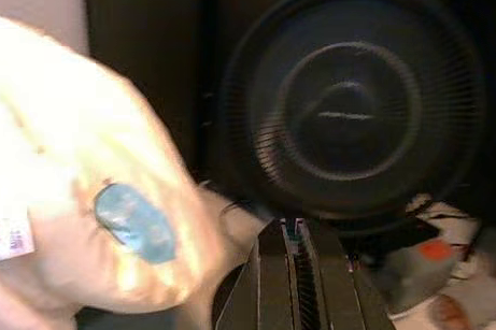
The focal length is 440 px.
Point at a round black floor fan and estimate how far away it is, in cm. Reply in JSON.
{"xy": [352, 87], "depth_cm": 60.7}
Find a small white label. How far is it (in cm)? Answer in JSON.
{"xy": [0, 229], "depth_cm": 29.1}
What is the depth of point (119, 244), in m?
0.377
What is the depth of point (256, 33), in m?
0.593
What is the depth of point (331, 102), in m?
0.615
